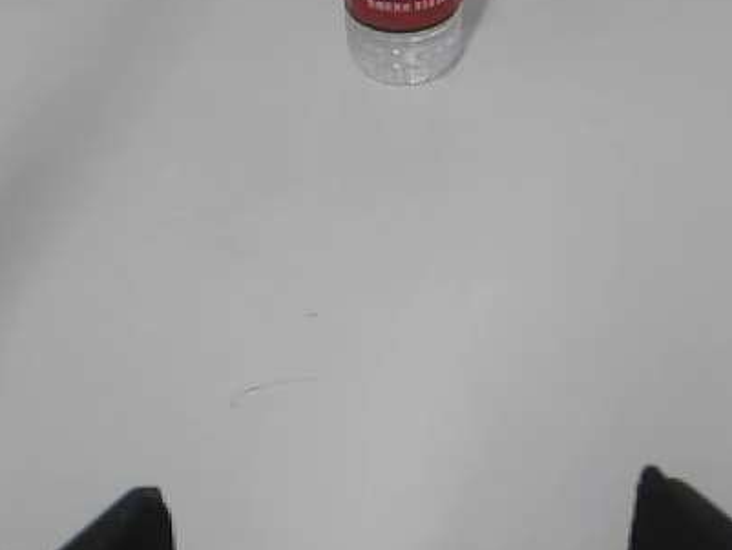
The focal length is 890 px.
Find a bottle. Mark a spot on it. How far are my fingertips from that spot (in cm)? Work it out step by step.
Where the fingertips would meet: pixel (400, 536), depth ≈ 12.1 cm
Bottle: pixel (402, 6), depth ≈ 45.8 cm
Forward = object depth - fingertip depth = 45.8 - 12.1 = 33.7 cm
Right of the fingertips ≈ -0.2 cm
Down from the fingertips ≈ -19.9 cm
Distance = √(forward² + right² + down²) = √(33.7² + (-0.2)² + (-19.9)²) = 39.1 cm
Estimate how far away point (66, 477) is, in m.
0.37
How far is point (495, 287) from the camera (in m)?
0.42
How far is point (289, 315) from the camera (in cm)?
41.4
